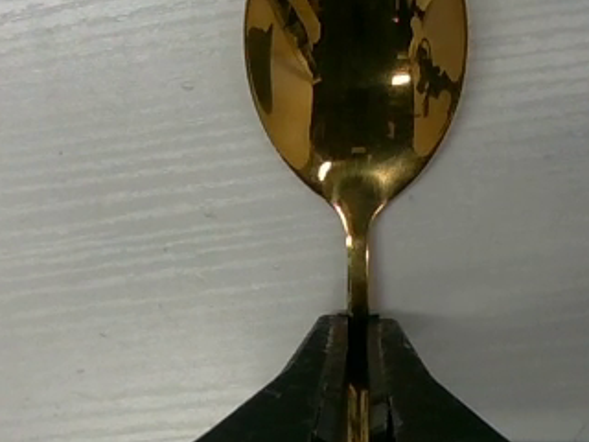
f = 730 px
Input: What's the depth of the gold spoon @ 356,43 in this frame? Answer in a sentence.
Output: The gold spoon @ 356,43 sits 12.7cm from the camera.
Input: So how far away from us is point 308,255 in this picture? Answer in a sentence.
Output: From the viewpoint of this photo, point 308,255 is 14.7cm away.
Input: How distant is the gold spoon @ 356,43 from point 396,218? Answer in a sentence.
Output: A string stretched from point 396,218 to the gold spoon @ 356,43 would measure 3.6cm.
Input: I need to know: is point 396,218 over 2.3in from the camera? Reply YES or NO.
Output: YES
